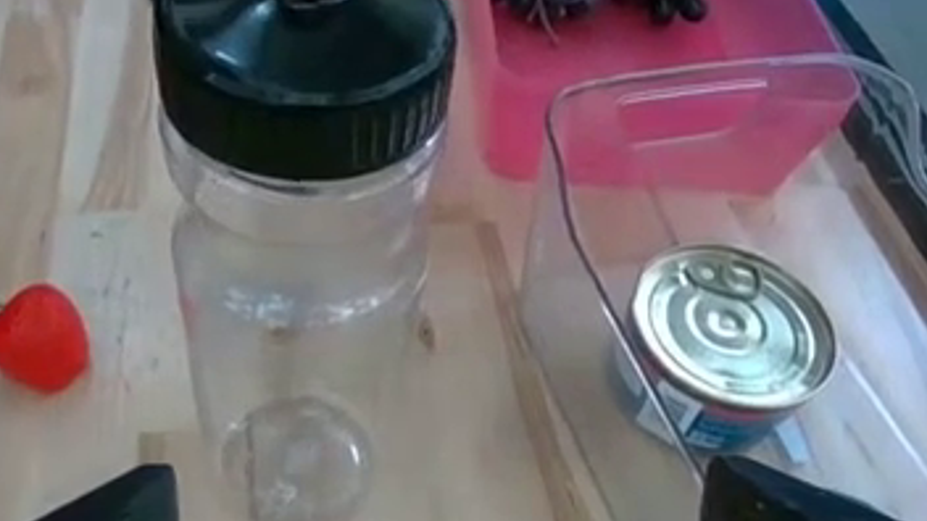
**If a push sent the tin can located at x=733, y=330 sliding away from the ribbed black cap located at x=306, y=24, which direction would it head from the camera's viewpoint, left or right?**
right

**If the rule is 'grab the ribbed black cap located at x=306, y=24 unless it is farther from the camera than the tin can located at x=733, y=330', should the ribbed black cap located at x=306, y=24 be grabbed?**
yes

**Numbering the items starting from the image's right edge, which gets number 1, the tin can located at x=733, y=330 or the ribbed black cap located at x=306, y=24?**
the tin can

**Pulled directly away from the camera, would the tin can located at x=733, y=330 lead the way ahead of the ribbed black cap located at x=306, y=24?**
yes

